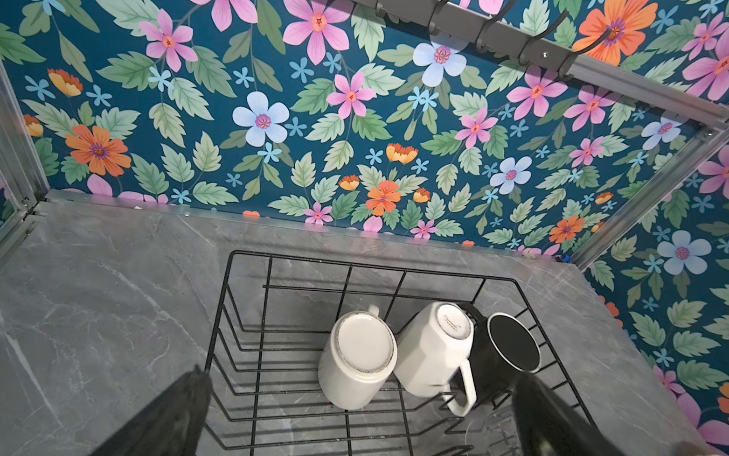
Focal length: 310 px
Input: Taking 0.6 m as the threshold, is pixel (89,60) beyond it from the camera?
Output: Nope
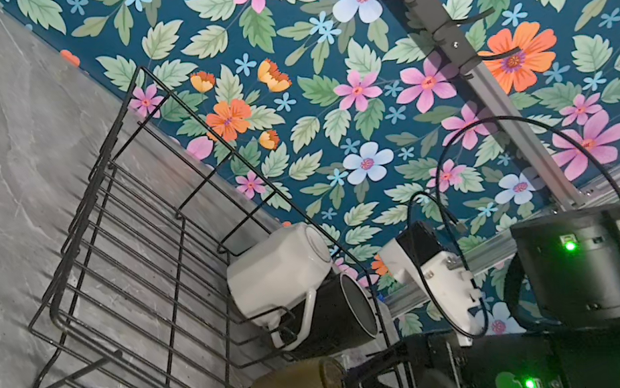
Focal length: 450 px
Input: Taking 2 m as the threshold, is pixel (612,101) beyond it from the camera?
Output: Nope
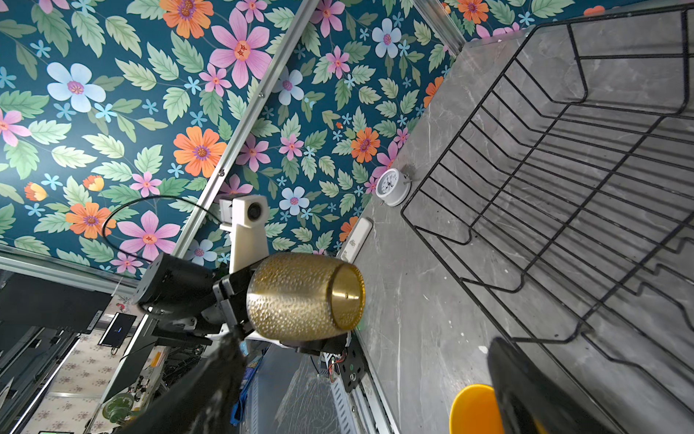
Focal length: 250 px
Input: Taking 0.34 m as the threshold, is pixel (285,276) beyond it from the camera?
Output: Nope
